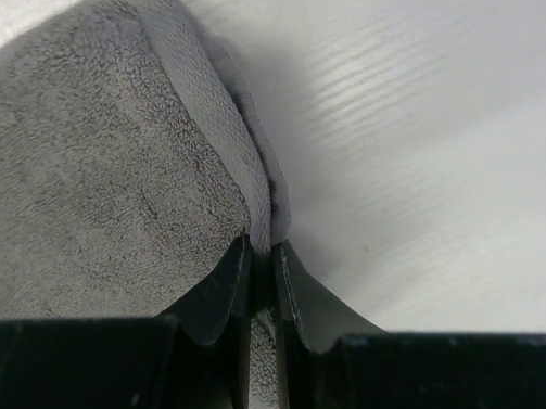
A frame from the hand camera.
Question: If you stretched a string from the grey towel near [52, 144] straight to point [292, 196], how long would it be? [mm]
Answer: roughly 95mm

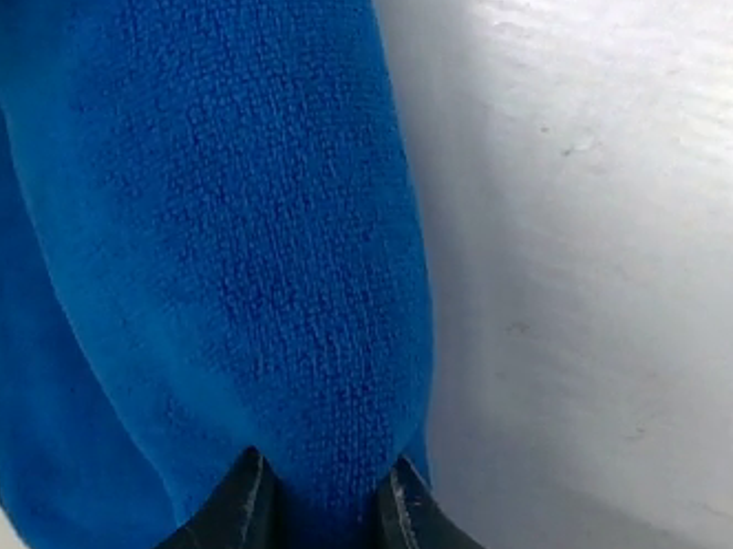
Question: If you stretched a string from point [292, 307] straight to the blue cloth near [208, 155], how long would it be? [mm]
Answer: roughly 26mm

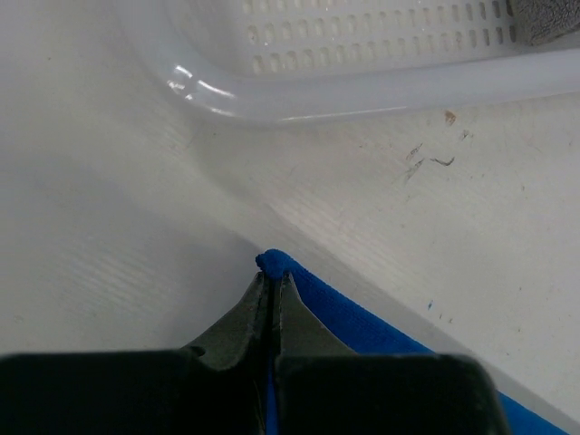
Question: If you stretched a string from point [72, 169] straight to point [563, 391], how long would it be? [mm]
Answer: roughly 339mm

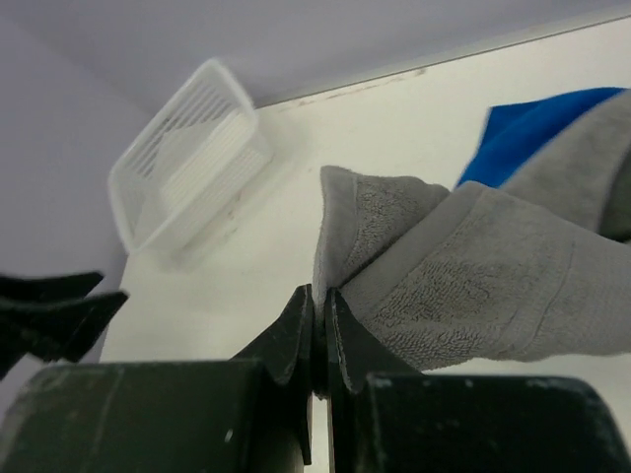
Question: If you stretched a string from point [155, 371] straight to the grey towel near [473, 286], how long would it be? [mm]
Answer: roughly 169mm

